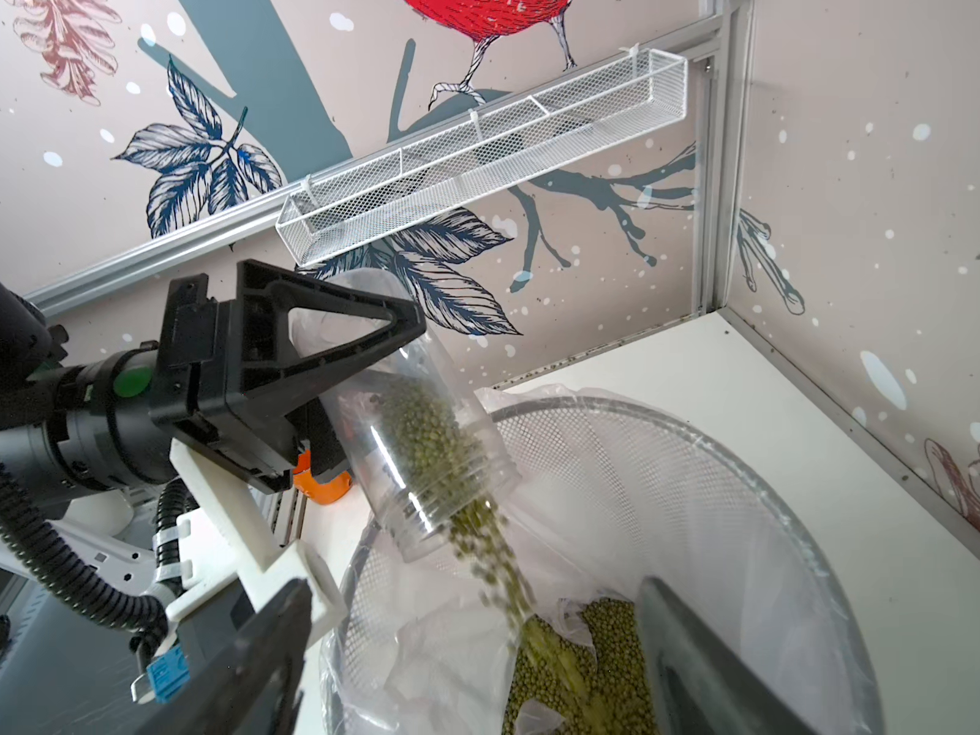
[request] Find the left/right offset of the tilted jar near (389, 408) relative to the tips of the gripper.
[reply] 1.4 in left.
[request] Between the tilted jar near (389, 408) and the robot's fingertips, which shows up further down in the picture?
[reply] The robot's fingertips.
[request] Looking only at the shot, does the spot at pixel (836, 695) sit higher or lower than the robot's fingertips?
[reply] Lower.
